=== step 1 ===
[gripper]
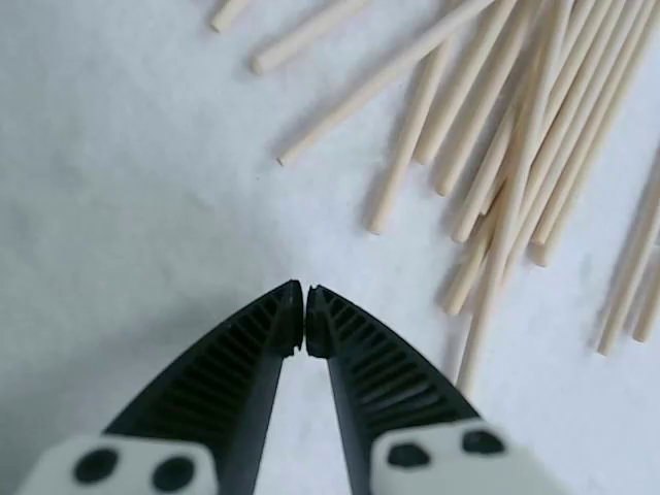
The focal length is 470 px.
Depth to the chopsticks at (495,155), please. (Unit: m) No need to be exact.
0.17

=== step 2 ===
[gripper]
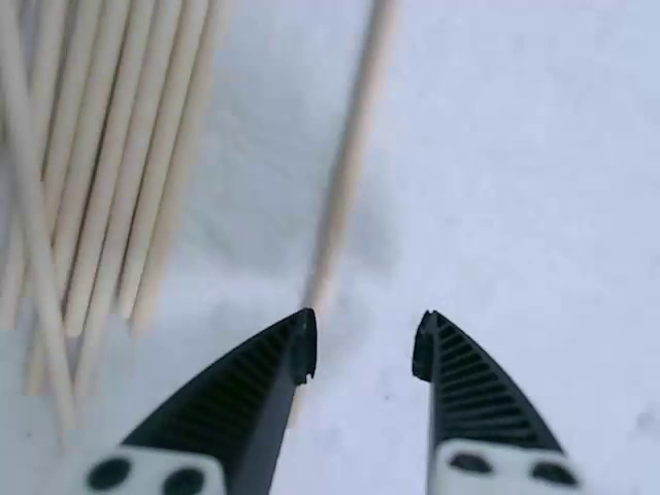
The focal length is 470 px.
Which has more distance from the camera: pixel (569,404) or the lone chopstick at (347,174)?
pixel (569,404)

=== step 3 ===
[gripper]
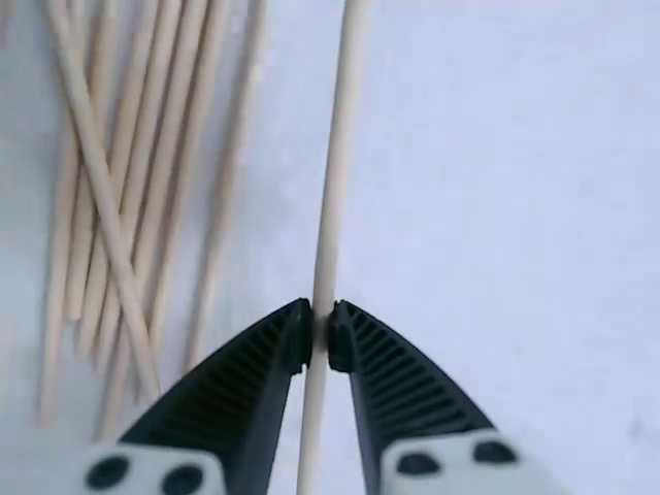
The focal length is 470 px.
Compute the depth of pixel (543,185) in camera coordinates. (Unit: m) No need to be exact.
0.20

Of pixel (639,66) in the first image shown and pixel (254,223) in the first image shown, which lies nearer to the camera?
pixel (254,223) in the first image shown

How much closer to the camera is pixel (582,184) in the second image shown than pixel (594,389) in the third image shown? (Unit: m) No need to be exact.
0.07

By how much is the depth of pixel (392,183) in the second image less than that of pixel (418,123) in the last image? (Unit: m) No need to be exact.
0.04

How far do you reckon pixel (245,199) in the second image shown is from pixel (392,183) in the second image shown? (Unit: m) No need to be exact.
0.05

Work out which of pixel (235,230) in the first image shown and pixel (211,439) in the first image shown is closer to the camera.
pixel (211,439) in the first image shown

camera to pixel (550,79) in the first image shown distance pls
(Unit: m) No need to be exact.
0.16

